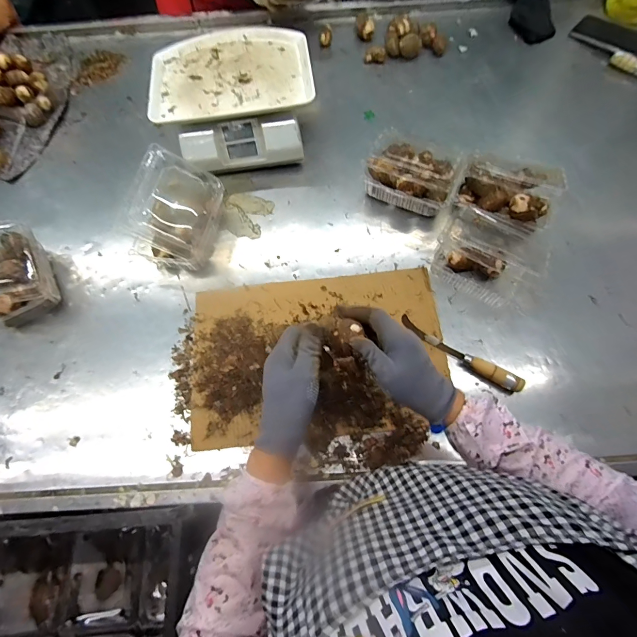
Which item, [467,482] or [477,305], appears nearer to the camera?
[467,482]

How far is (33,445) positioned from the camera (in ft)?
1.82

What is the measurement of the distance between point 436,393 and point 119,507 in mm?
457

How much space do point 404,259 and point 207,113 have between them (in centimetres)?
44.3

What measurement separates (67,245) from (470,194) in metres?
0.77

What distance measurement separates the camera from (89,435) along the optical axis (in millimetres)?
562

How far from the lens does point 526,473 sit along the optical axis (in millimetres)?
352

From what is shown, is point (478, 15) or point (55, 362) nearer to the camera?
point (55, 362)

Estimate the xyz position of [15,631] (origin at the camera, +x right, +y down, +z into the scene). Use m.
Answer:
(-0.500, 0.516, 0.585)

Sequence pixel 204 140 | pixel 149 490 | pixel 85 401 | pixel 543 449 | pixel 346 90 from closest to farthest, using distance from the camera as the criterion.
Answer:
pixel 543 449 < pixel 149 490 < pixel 85 401 < pixel 204 140 < pixel 346 90

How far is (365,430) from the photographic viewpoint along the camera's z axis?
1.775 ft

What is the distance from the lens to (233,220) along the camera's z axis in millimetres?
685

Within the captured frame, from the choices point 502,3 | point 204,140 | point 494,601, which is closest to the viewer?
point 494,601

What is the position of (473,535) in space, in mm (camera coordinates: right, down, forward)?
(107, 149, 244)

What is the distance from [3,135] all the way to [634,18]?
151.7 centimetres

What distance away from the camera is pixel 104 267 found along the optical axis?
0.67 meters

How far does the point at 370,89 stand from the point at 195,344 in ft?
2.29

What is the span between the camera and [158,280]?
0.66 meters

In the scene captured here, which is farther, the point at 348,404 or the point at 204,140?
the point at 204,140

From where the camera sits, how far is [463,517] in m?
0.26

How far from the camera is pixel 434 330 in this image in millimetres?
596

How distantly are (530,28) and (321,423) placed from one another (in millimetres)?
1053

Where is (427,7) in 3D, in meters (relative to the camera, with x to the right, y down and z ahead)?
(0.282, -0.806, 0.919)
